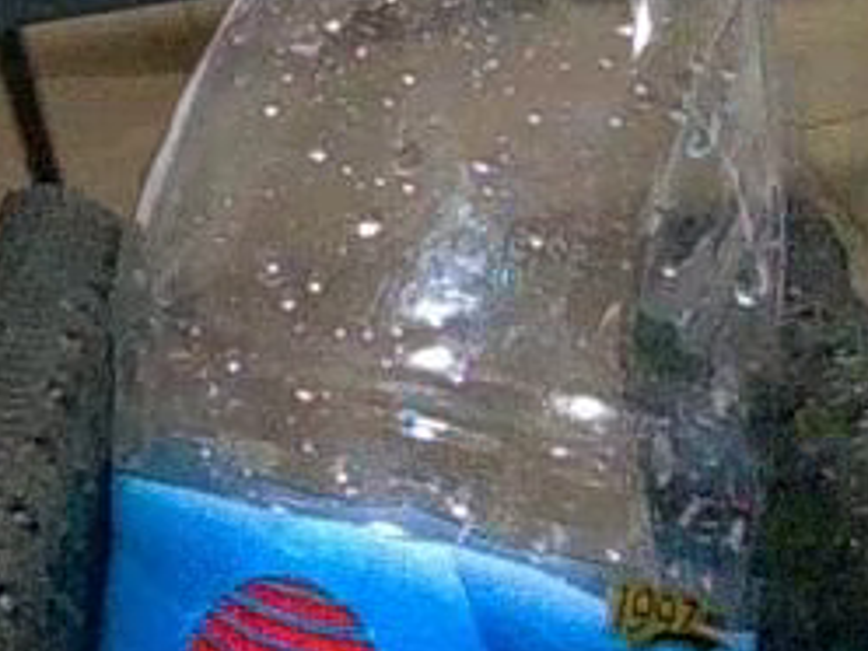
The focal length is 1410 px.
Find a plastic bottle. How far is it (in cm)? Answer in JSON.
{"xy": [449, 372], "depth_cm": 6.9}
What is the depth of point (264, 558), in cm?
6.5
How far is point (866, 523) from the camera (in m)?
0.065
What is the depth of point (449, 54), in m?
0.078
